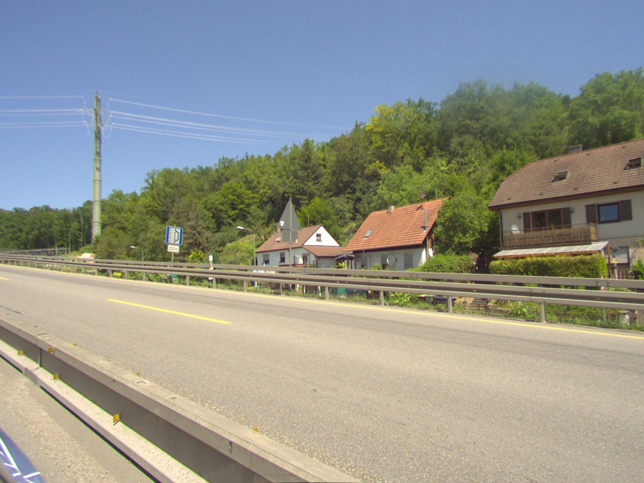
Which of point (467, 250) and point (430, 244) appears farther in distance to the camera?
point (430, 244)

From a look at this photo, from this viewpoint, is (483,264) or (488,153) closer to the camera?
(483,264)

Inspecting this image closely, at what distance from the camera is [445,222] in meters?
33.6

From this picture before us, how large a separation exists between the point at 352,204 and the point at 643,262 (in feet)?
189

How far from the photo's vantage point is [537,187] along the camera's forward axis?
28703 millimetres

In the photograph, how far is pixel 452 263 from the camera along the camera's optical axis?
1167 inches

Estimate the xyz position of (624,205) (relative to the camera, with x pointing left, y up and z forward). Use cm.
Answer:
(-1812, 211, 2422)

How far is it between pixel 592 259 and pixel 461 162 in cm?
5351

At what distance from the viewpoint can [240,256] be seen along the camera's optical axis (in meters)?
68.2

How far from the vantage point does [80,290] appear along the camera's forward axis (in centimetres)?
1514

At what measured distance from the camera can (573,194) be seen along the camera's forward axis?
25.8 meters

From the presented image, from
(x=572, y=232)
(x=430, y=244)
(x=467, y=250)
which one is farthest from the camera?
(x=430, y=244)

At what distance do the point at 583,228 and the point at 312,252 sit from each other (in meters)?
30.7

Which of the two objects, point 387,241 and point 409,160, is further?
point 409,160

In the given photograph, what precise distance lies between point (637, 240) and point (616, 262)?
6.78 ft

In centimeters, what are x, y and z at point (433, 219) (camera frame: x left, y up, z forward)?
(-1022, 199, 3698)

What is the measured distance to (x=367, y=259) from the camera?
41.6 m

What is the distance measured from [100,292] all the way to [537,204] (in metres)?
26.8

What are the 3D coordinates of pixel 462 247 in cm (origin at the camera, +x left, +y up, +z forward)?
(-1147, -49, 3296)

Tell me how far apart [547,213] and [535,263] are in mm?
5052

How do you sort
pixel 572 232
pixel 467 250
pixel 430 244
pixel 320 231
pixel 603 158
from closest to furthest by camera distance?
pixel 572 232 < pixel 603 158 < pixel 467 250 < pixel 430 244 < pixel 320 231

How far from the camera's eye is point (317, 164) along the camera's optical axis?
7541 centimetres

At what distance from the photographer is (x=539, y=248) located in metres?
26.3
